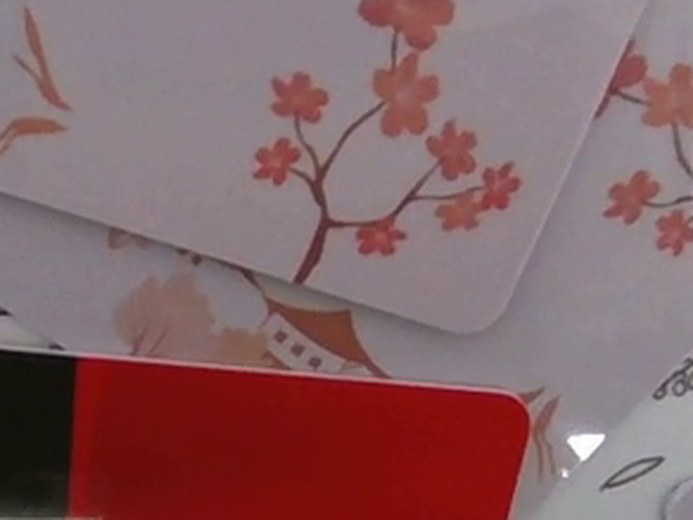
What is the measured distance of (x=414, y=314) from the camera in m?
0.080

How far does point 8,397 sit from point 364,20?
3.9 cm

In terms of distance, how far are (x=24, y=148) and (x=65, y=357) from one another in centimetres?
1.7

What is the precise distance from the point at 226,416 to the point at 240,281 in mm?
11

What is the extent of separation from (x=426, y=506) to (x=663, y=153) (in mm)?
33

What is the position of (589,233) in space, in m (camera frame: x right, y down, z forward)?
(0.018, -0.002, 0.081)

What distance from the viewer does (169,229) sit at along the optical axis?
0.075 meters

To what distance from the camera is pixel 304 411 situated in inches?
3.21

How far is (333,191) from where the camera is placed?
76 mm

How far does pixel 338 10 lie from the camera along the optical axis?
0.072 m

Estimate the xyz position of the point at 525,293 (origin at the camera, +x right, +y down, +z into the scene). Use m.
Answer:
(0.013, 0.003, 0.081)

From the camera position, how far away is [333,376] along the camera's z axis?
0.266 ft

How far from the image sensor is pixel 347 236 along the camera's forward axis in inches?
3.05

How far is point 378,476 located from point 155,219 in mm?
28

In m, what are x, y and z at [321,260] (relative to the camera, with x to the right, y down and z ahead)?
(-0.002, 0.000, 0.078)

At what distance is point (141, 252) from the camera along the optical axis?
0.248 ft

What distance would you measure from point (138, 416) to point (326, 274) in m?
0.019

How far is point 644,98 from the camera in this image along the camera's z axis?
0.256ft
